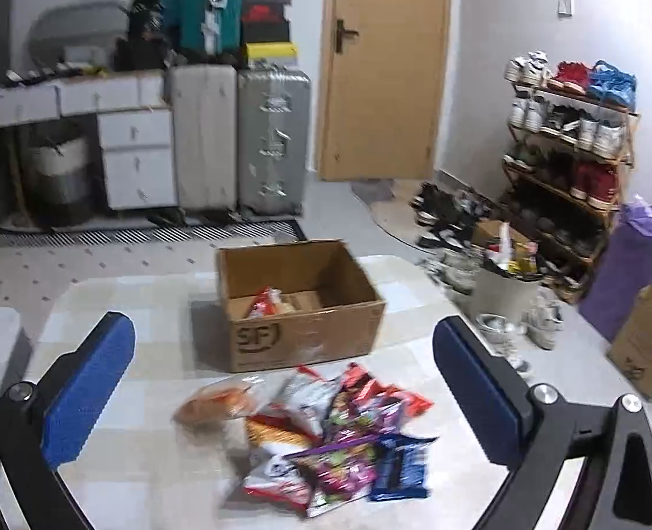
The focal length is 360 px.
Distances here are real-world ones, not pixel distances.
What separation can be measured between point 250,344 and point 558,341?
179.9cm

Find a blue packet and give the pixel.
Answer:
(402, 468)

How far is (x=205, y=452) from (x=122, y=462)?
0.14 metres

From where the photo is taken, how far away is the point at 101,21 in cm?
161.1

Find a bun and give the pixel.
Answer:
(214, 404)

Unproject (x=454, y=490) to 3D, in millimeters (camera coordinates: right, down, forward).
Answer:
(210, 363, 471)

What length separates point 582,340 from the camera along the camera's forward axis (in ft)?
5.58

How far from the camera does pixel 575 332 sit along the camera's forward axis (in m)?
1.75

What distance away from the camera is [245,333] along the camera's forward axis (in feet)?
2.01

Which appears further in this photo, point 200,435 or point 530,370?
point 530,370

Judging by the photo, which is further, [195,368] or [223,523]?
[195,368]

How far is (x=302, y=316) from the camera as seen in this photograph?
2.050ft

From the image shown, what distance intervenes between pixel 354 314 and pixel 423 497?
1.137 ft

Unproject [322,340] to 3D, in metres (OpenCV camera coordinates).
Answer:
(-0.004, 0.141, 0.670)

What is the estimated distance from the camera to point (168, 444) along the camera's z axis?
490mm

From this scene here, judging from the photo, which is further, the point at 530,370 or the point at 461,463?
the point at 530,370

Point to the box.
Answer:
[302,319]

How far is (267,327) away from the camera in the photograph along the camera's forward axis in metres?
0.62

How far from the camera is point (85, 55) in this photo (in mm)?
1690

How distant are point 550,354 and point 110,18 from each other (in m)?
3.26
